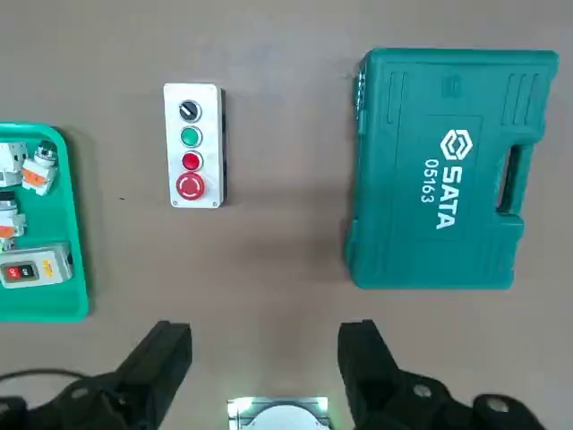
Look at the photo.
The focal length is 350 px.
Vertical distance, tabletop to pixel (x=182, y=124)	67 mm
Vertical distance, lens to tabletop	554 mm
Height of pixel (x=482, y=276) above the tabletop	74 mm
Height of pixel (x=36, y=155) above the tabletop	23 mm
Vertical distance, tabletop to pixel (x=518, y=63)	68 mm
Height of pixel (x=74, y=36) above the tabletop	0 mm
